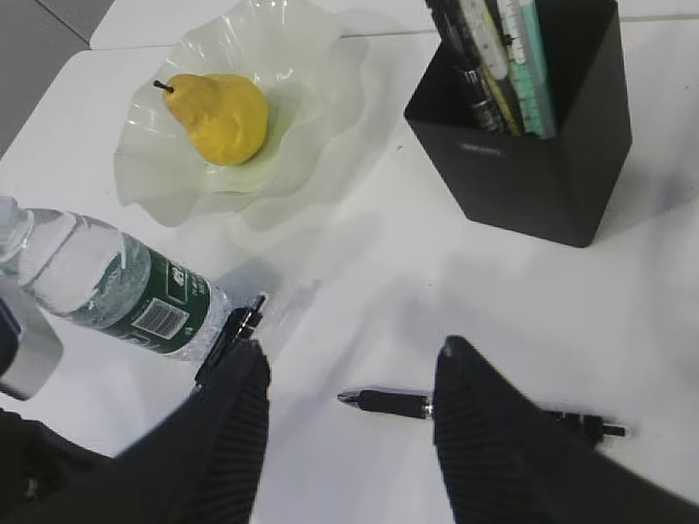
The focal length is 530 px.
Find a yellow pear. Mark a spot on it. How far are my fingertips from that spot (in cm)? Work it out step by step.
Where the fingertips would meet: at (346, 353), depth ≈ 12.1 cm
Yellow pear: at (222, 109), depth ≈ 41.2 cm
Forward = object depth − fingertip depth = 41.2 − 12.1 = 29.1 cm
Right of the fingertips ≈ -9.8 cm
Down from the fingertips ≈ -12.6 cm
Distance = √(forward² + right² + down²) = √(29.1² + (-9.8)² + (-12.6)²) = 33.2 cm
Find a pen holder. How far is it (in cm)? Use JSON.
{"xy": [532, 186], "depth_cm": 24.6}
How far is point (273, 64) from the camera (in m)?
0.48
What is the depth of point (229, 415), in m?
0.09
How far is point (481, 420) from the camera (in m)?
0.09
